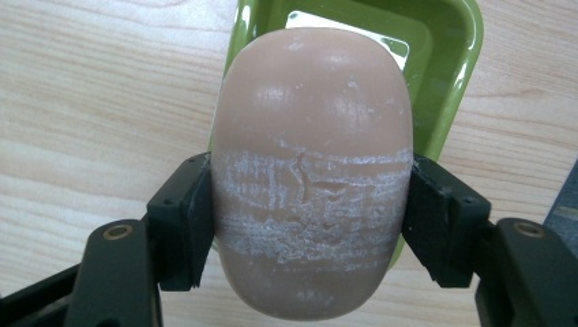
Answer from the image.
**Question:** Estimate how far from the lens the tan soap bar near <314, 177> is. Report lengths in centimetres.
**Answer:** approx. 7.1cm

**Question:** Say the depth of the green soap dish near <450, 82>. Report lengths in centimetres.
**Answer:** approx. 11.8cm

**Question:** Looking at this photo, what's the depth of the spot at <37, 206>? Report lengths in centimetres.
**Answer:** approx. 15.7cm

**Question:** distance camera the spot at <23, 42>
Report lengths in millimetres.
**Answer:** approx. 138mm

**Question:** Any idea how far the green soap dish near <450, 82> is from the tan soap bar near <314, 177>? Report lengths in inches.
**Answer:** approx. 3.3in

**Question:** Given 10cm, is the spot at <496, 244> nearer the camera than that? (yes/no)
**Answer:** yes

